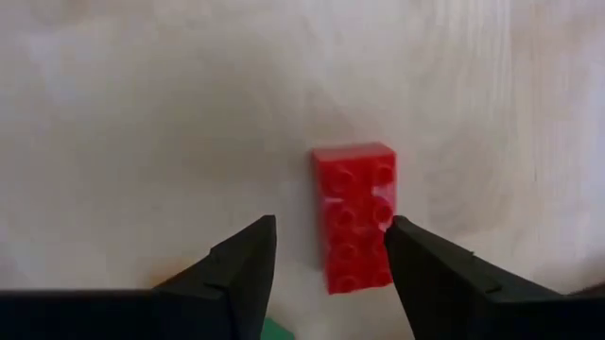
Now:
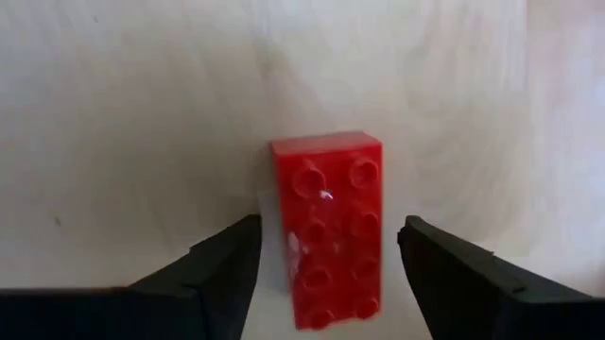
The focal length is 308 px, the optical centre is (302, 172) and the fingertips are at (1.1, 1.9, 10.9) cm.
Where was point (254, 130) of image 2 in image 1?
[300, 139]
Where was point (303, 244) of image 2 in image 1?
[336, 227]
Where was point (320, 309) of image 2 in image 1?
[349, 274]
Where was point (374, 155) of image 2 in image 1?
[390, 162]
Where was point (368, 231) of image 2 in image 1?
[385, 219]
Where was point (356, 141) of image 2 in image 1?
[376, 151]
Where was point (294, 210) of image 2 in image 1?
[330, 201]
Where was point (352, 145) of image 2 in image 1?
[373, 155]
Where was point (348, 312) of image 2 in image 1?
[369, 280]
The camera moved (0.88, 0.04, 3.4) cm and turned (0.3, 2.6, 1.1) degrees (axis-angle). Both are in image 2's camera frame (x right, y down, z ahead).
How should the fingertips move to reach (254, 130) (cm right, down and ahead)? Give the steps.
Same point in image 1: (300, 139)
Lens distortion: small
Without the rotation = (300, 139) rotated by (-0.3, -2.6, -1.1) degrees = (285, 141)
Parallax in x = 285 − 254 = 31 px
Pixels from centre = 285 − 302 = -17 px
Depth = (focal length × move right − pixels from centre × move ahead) / parallax = (308 × 0.88 − (-17) × 3.4) / 31 = (271.04 − (-57.8)) / 31 = 328.84 / 31 = 10.6 cm
Right of the camera = (x − centre x) × depth / focal length = (254 − 302) × 10.6 / 308 = -1.7 cm
Down from the camera = (y − centre y) × depth / focal length = (130 − 172) × 10.6 / 308 = -1.4 cm
Offset = (right, down, depth) − fingertips = (-1.7, -1.4, 10.6) − (1.1, 1.9, 10.9) = (-2.8, -3.3, -0.3) cm
Between the fingers? no
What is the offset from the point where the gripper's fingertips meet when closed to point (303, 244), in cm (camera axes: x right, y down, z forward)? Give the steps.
Same point in image 1: (336, 227)
Lens distortion: small
Without the rotation = (336, 227) rotated by (-0.3, -2.6, -1.1) degrees = (323, 228)
Parallax in x = 323 − 303 = 20 px
Pixels from centre = 323 − 302 = 21 px
Depth = (focal length × move right − pixels from centre × move ahead) / parallax = (308 × 0.88 − 21 × 3.4) / 20 = (271.04 − 71.4) / 20 = 199.64 / 20 = 10.0 cm
Right of the camera = (x − centre x) × depth / focal length = (303 − 302) × 10.0 / 308 = 0.0 cm
Down from the camera = (y − centre y) × depth / focal length = (244 − 172) × 10.0 / 308 = 2.3 cm
Offset = (right, down, depth) − fingertips = (0.0, 2.3, 10.0) − (1.1, 1.9, 10.9) = (-1.1, 0.4, -0.9) cm
Between the fingers? yes
